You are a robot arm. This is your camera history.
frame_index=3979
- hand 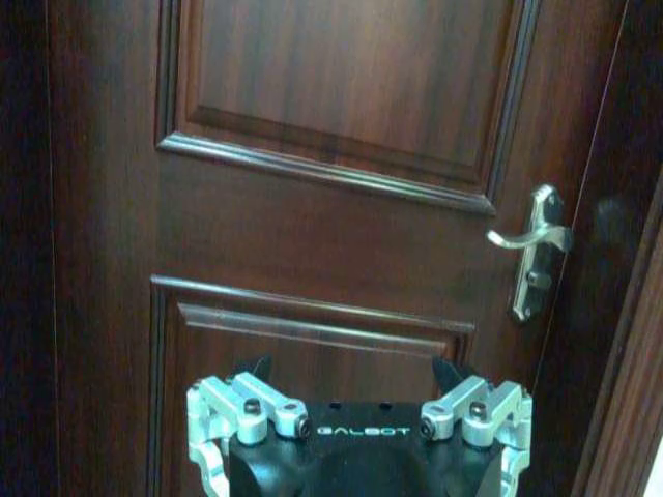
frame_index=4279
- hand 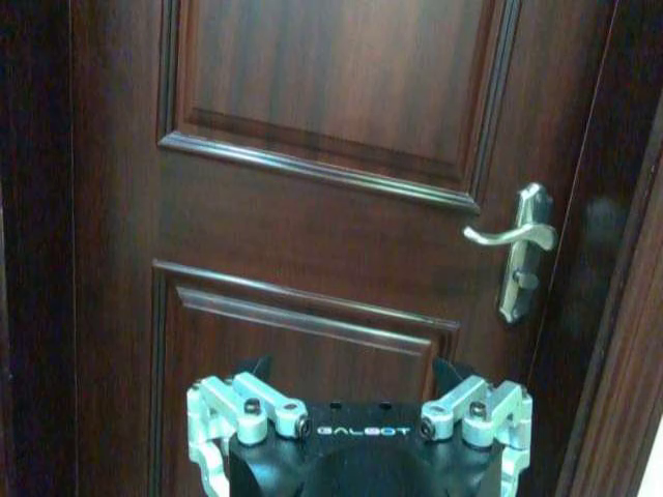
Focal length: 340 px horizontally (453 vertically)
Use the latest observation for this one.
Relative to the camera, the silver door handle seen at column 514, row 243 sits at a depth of 43.7 cm.
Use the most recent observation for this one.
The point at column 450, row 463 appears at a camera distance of 11.0 cm.
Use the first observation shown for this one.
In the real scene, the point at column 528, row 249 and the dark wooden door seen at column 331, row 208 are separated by 26.4 cm, point to point.
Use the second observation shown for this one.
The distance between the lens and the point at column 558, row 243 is 43.4 cm.
